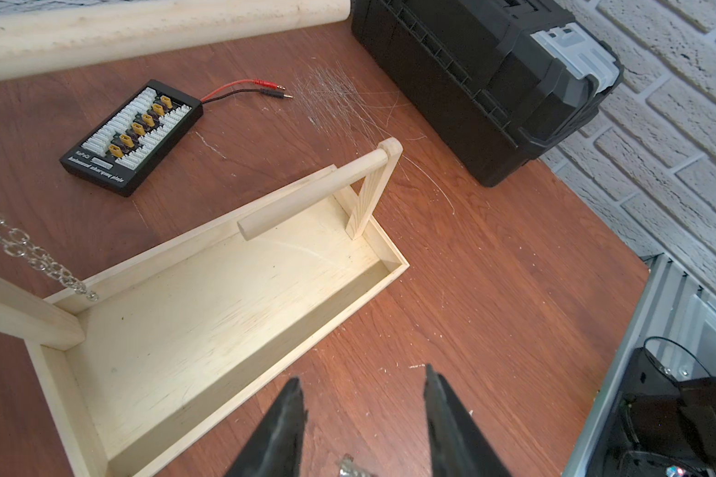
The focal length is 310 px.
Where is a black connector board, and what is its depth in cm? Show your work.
Position in the image: (123, 149)
Edges: (90, 181), (180, 91)
Size in the image = √((180 − 90)² + (181 − 91)²) = 127 px
Real size ≈ 14.1 cm
Depth = focal length × real size / size in the image = 310 × 14.1 / 127 = 34.4 cm
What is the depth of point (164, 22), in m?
0.128
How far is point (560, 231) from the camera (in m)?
0.505
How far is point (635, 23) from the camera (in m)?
0.449
